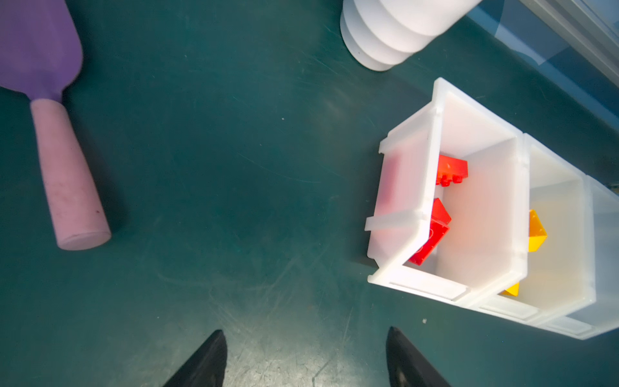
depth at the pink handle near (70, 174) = 0.142 m
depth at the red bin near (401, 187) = 0.205 m
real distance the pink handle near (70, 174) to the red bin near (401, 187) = 0.254 m
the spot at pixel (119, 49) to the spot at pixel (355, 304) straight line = 0.305 m
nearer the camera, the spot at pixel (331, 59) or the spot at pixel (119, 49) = the spot at pixel (119, 49)
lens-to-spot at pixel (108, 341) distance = 0.158 m
